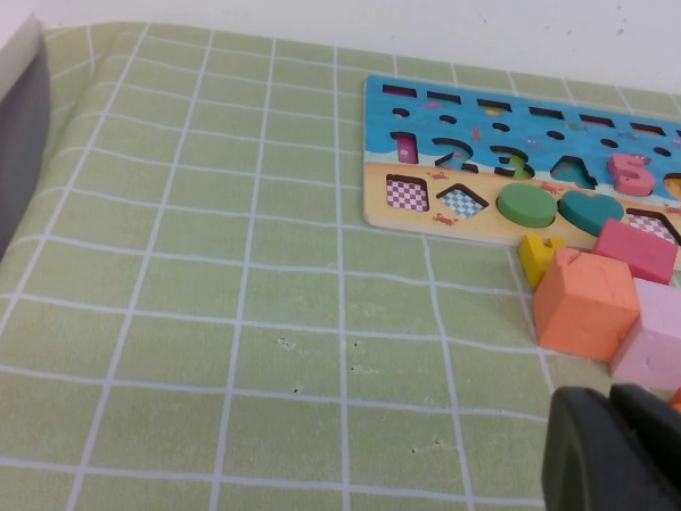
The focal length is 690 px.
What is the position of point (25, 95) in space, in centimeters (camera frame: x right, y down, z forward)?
(-26.1, -13.3, 57.4)

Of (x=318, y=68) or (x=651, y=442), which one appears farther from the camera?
(x=318, y=68)

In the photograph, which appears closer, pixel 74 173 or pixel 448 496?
pixel 448 496

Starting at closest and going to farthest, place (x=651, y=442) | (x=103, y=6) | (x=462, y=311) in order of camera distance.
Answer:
(x=651, y=442)
(x=462, y=311)
(x=103, y=6)

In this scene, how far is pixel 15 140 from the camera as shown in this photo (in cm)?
58.2

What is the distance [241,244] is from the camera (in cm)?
38.2

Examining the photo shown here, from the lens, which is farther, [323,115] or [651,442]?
[323,115]

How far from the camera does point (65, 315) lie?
12.30 inches

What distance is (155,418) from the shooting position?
278 millimetres

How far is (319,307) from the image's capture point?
354 millimetres

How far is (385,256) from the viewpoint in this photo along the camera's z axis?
1.312 feet

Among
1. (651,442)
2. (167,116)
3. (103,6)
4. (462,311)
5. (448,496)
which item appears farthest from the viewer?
(103,6)

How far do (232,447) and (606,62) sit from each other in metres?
0.554

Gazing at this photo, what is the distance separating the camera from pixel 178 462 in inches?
10.42

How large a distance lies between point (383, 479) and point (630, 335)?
0.153 m

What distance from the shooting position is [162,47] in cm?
55.8

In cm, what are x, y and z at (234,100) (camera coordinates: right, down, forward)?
(-7.9, -11.5, 51.4)

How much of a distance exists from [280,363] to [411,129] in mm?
264

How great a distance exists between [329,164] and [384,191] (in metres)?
0.047

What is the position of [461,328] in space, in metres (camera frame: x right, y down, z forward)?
(0.064, 0.039, 0.365)

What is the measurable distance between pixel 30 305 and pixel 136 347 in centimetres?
5.3

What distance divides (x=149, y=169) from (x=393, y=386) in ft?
0.679

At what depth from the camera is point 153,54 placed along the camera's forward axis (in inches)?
21.47
